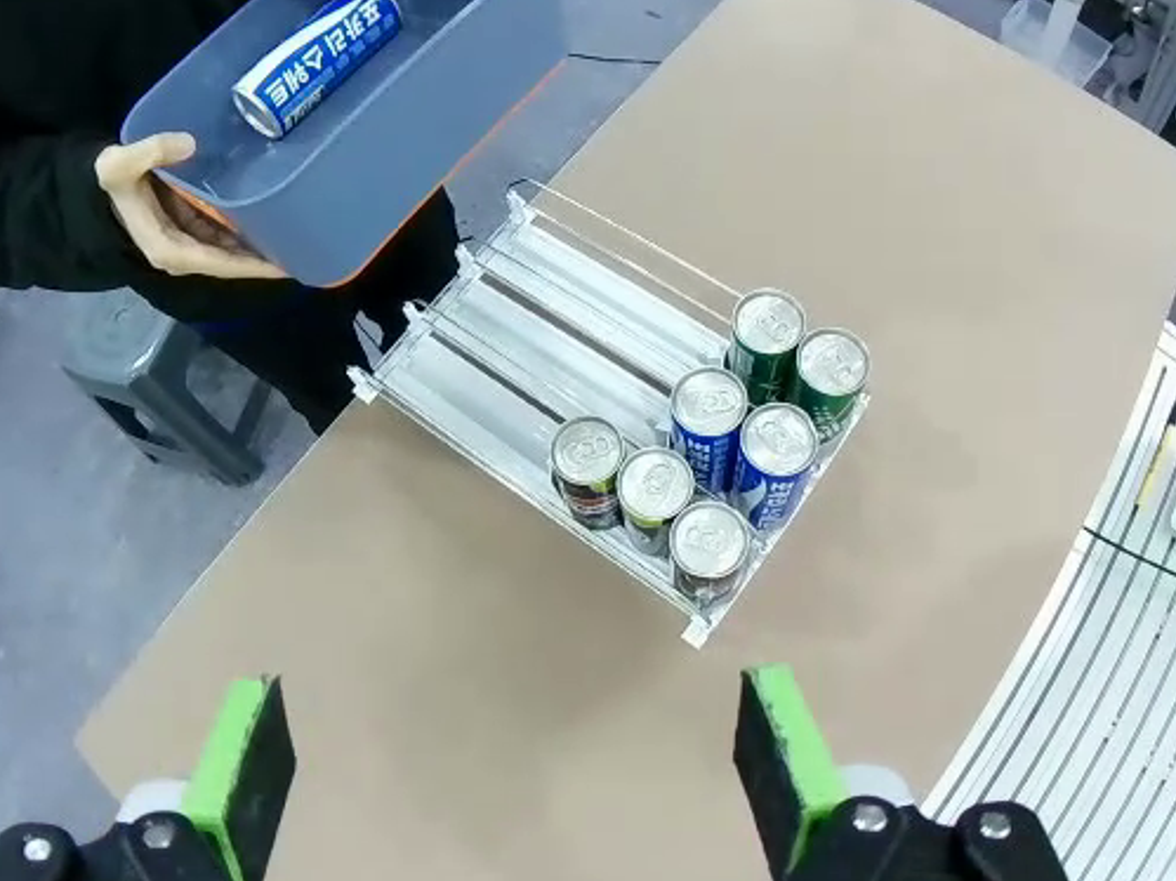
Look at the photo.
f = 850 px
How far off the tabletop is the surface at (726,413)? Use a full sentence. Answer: The surface at (726,413) is 5.6 in above the tabletop.
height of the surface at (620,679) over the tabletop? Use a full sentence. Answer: Measured up from the tabletop, the surface at (620,679) is at 0.0 in.
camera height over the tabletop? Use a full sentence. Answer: The camera is 26.1 in above the tabletop.
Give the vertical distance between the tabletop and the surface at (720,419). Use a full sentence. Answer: Relative to the tabletop, the height of the surface at (720,419) is 5.6 in.
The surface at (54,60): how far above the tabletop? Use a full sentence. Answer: The surface at (54,60) is 13.6 in above the tabletop.
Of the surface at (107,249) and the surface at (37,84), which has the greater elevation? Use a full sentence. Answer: Of the surface at (107,249) and the surface at (37,84), the surface at (37,84) is higher.
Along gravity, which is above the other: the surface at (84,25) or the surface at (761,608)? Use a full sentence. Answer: The one that's higher is the surface at (84,25).
